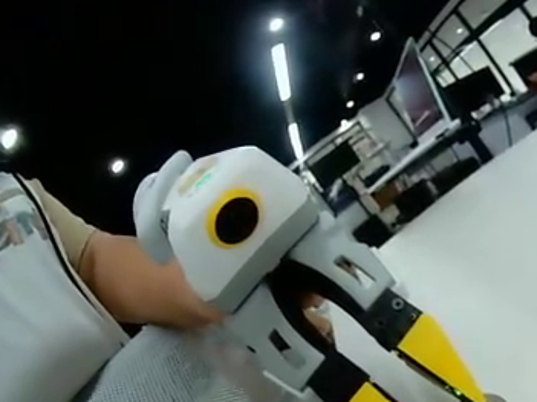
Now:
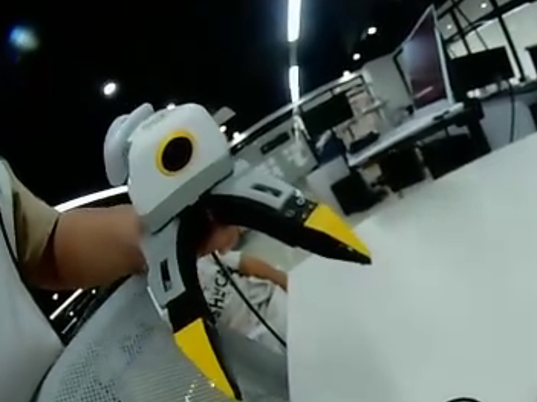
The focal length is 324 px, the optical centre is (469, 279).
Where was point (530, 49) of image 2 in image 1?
[513, 64]
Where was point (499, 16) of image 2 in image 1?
[477, 38]
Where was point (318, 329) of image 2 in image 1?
hidden
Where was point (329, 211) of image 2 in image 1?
moved
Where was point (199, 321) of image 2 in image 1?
moved
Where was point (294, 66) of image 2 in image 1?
[292, 124]
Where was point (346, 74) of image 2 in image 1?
[344, 123]
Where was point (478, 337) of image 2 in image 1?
[504, 280]
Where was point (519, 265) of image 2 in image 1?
[530, 224]
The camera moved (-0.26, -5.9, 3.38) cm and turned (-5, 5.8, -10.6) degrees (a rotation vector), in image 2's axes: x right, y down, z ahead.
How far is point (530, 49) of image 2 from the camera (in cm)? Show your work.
Match in image 1: (513, 64)
Lens distortion: too large to triangulate
Estimated depth ~ 264.1 cm
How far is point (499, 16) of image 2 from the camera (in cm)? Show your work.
Match in image 1: (477, 38)
Lens distortion: too large to triangulate
Estimated depth ~ 269.9 cm
